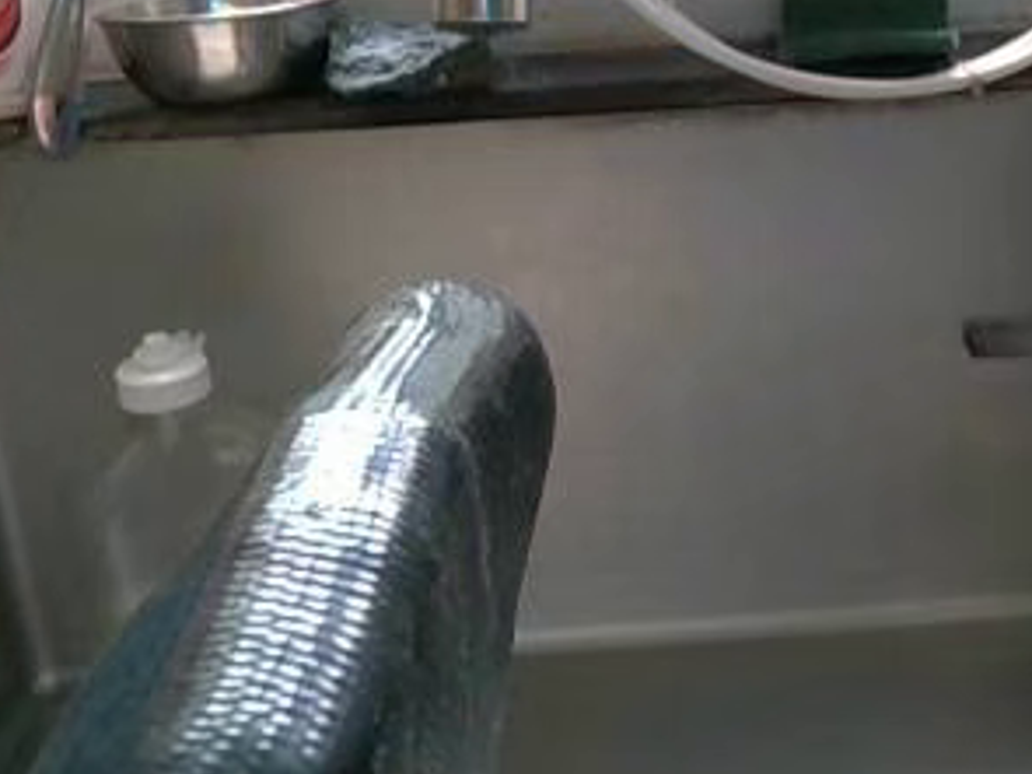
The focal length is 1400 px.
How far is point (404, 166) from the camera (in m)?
0.494
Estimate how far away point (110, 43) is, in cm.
49.0
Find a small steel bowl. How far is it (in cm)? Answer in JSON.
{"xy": [225, 43], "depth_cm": 48.0}
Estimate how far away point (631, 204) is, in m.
0.504
